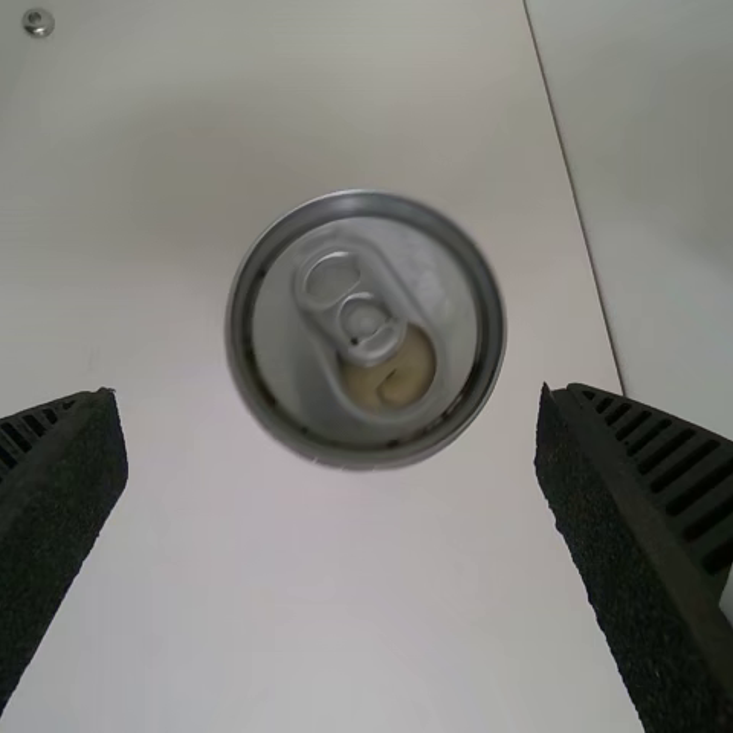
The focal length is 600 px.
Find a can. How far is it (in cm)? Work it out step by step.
Position in the image: (367, 313)
Edges: (226, 329), (504, 329)
Span in the image = 504 - 226 = 278 px
True span ≈ 11.9 cm
Distance from the camera = focal length × true span / span in the image = 600 × 11.9 / 278 = 25.7 cm
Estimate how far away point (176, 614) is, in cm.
24.8
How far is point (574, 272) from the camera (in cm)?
26.9
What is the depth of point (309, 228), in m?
0.259
